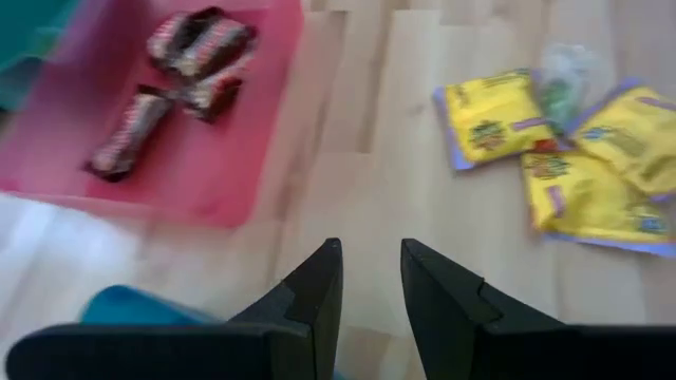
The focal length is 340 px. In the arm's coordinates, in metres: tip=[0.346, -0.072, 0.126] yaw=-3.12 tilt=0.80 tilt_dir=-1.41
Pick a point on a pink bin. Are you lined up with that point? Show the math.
Pink bin: at (191, 185)
Going straight down, the gripper lands at: (384, 304)
Gap right in the image ~ -0.156 m
Gap up in the image ~ 0.099 m
Image right, in the arm's axes = (cos(yaw), sin(yaw)) = (cos(-3.12), sin(-3.12)) = (-1.000, -0.022)
Image up, in the arm's axes = (-sin(yaw), cos(yaw)) = (0.022, -1.000)
Move = gap right * image right + gap up * image up = -0.156 * (-1.000, -0.022) + 0.099 * (0.022, -1.000) = (0.158, -0.096) m
New position = tip + move = (0.346, -0.072) + (0.158, -0.096) = (0.504, -0.168) m
Distance to move = sqrt(0.158**2 + (-0.096)**2) = 0.185 m
Lined up (within 0.02 m)? 0.185 >= 0.02, so no
